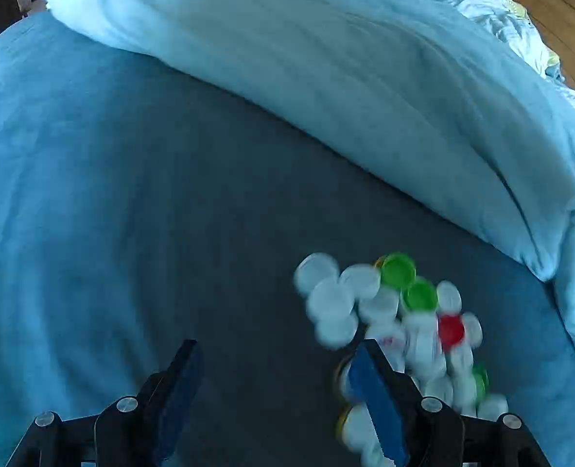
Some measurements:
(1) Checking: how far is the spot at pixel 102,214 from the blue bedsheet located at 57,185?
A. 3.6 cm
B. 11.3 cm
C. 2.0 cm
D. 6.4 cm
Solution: D
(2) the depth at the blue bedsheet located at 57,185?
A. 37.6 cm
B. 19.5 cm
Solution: B
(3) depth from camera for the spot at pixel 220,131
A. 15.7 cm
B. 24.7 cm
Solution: B
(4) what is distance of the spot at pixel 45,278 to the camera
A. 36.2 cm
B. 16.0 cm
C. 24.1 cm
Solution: B
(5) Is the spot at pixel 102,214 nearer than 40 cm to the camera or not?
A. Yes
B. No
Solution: A
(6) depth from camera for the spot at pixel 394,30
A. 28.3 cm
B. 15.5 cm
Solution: A
